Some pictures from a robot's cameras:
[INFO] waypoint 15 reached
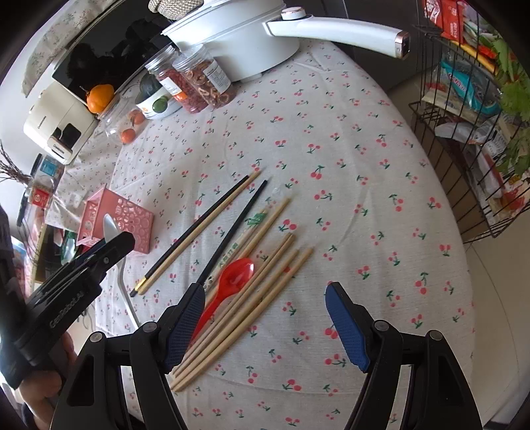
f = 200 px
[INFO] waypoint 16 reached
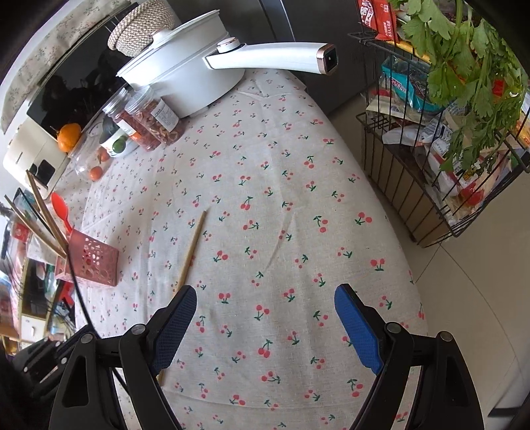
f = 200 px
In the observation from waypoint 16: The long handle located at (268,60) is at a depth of 7.3 inches.
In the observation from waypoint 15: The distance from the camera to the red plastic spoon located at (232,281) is 7.7 inches.
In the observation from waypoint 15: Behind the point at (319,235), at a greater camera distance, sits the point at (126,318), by 2.5 inches.
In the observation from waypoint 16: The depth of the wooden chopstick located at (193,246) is 9.0 inches.
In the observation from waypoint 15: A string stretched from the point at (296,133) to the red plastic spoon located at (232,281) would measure 7.3 inches.
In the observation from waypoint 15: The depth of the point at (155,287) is 9.4 inches.
